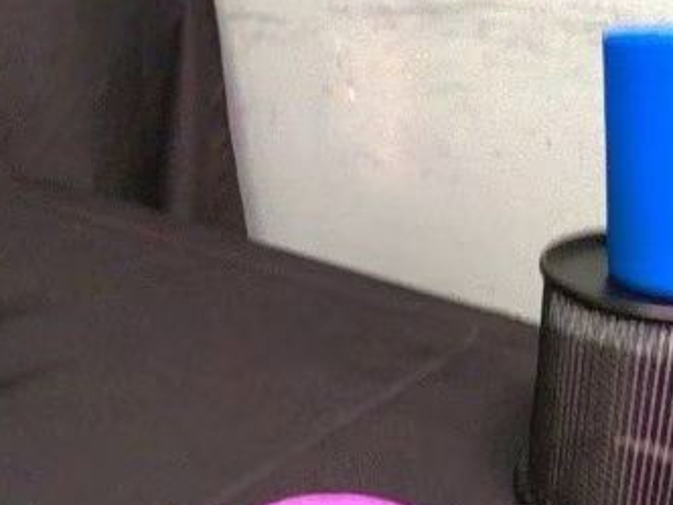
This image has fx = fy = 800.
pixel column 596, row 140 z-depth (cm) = 71
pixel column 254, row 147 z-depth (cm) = 104
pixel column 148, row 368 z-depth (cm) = 43
